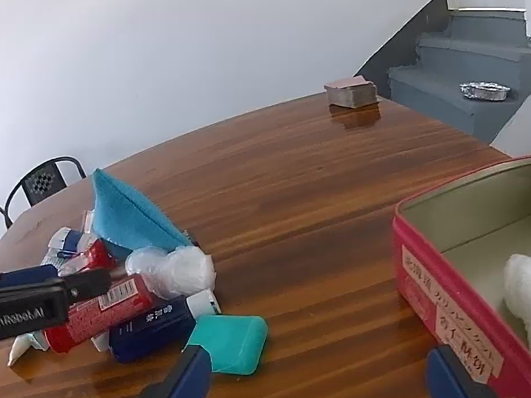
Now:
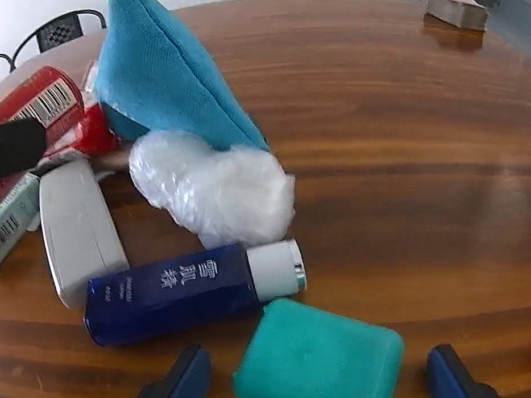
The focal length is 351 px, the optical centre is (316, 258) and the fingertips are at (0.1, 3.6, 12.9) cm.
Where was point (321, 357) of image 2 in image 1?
[219, 337]
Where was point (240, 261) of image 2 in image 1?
[182, 303]
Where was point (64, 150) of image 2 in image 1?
[82, 270]
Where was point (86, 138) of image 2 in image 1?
[95, 261]
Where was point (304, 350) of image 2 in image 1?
[212, 336]
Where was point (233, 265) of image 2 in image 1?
[179, 305]
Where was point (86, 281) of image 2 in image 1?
[107, 330]
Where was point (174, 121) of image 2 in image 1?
[142, 242]
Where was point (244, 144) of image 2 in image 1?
[181, 245]
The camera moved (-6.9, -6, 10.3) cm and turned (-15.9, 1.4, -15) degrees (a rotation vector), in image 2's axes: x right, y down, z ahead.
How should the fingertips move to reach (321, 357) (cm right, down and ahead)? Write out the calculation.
Same point in image 1: (219, 337)
Lens distortion: small
Without the rotation = (219, 337) rotated by (15.9, -1.4, 15) degrees = (207, 211)
Shift in y = 211 − 357 = -146 px
Pixels from centre = 211 − 258 = -47 px
Depth = (focal length × move down − pixels from centre × move ahead) / shift = (351 × (-6) − (-47) × 10.3) / (-146) = (-2106 − (-484.1)) / (-146) = -1621.9 / (-146) = 11.1 cm
Right of the camera = (x − centre x) × depth / focal length = (321 − 316) × 11.1 / 351 = 0.2 cm
Down from the camera = (y − centre y) × depth / focal length = (357 − 258) × 11.1 / 351 = 3.1 cm
Offset = (right, down, depth) − fingertips = (0.2, 3.1, 11.1) − (0.1, 3.6, 12.9) = (0.1, -0.5, -1.8) cm
If I closed now, would that point be between the fingertips? yes
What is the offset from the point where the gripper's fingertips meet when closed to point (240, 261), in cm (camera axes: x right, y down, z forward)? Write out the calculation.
Same point in image 1: (182, 303)
Lens distortion: small
Without the rotation = (182, 303) rotated by (15.9, -1.4, 15) degrees = (175, 167)
Shift in y = 167 − 261 = -94 px
Pixels from centre = 167 − 258 = -91 px
Depth = (focal length × move down − pixels from centre × move ahead) / shift = (351 × (-6) − (-91) × 10.3) / (-94) = (-2106 − (-937.3)) / (-94) = -1168.7 / (-94) = 12.4 cm
Right of the camera = (x − centre x) × depth / focal length = (240 − 316) × 12.4 / 351 = -2.7 cm
Down from the camera = (y − centre y) × depth / focal length = (261 − 258) × 12.4 / 351 = 0.1 cm
Offset = (right, down, depth) − fingertips = (-2.7, 0.1, 12.4) − (0.1, 3.6, 12.9) = (-2.8, -3.5, -0.5) cm
If I closed now, would that point be between the fingertips? no
